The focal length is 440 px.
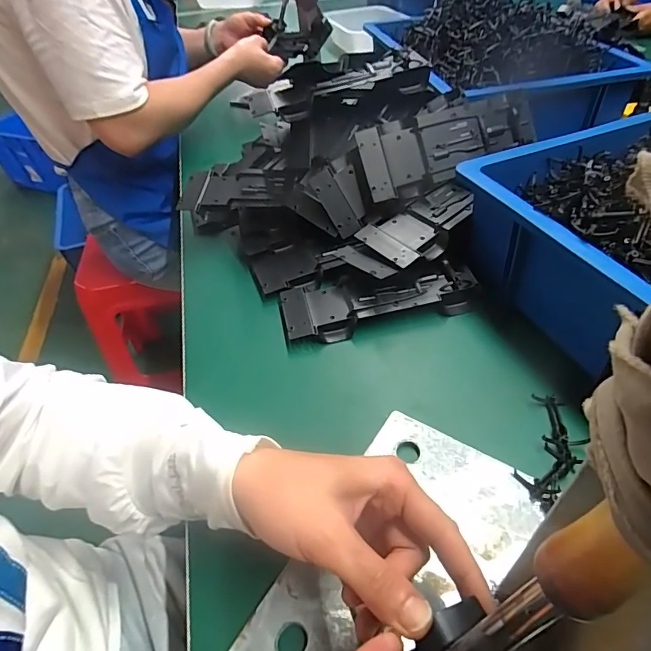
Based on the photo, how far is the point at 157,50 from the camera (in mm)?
808

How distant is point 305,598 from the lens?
269mm

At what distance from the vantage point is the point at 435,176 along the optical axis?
46.5 centimetres

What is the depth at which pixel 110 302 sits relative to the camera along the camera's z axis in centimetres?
106.6

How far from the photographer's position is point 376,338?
42.7cm

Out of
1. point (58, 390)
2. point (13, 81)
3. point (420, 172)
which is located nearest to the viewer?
point (58, 390)

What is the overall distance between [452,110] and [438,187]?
0.257 feet

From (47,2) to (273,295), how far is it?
509 mm

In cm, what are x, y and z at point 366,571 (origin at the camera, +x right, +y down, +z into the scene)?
(2.0, 11.4, 20.1)

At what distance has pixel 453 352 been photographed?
407 millimetres

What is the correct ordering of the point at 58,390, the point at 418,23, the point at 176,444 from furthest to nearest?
1. the point at 418,23
2. the point at 58,390
3. the point at 176,444

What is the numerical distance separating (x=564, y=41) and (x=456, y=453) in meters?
0.66

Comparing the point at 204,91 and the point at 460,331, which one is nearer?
the point at 460,331

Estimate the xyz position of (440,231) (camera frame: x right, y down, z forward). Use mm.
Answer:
(121, -96, 446)

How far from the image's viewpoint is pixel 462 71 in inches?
23.76

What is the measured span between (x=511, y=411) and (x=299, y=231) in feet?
1.00

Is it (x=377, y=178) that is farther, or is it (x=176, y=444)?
(x=377, y=178)

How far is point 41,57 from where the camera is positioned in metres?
0.66

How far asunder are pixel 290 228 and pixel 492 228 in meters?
0.23

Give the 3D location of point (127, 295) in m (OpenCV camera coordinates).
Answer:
(-0.442, -0.068, 1.056)

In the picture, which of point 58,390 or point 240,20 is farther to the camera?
point 240,20

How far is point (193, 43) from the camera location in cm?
96.1

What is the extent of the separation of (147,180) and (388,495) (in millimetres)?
777
